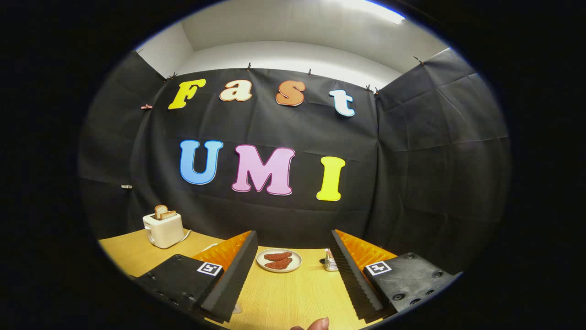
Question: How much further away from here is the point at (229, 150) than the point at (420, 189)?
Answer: 21.8 cm

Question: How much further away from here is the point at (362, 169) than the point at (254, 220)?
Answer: 12.8 cm

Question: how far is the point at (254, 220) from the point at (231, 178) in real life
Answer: 30.7 cm

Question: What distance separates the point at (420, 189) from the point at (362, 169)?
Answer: 41.2 cm

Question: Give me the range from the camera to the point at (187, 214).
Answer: 73.0 cm

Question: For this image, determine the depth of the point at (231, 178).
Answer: 79.2 cm

